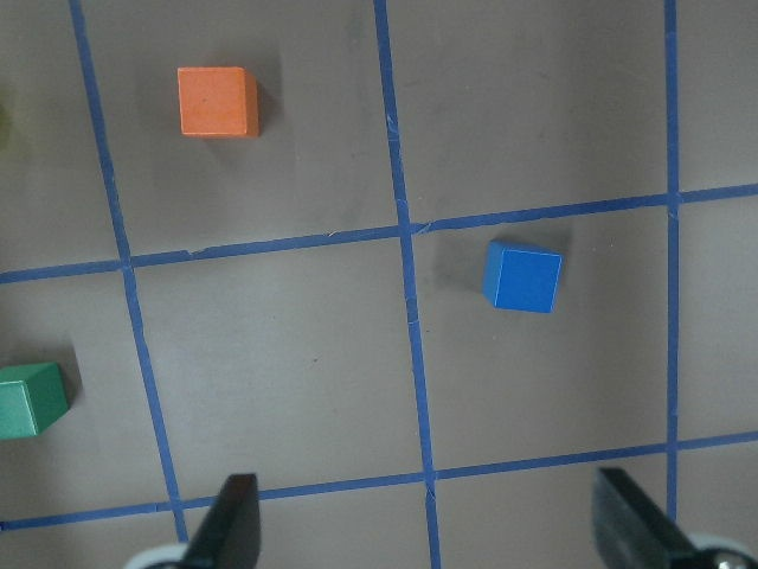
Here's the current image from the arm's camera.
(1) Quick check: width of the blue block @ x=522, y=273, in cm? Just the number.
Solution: 6.4
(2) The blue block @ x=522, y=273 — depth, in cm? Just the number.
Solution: 44.7
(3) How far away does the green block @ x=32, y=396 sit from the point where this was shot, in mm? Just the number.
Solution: 462
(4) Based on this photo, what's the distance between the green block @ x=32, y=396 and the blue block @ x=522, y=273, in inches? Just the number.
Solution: 16.6
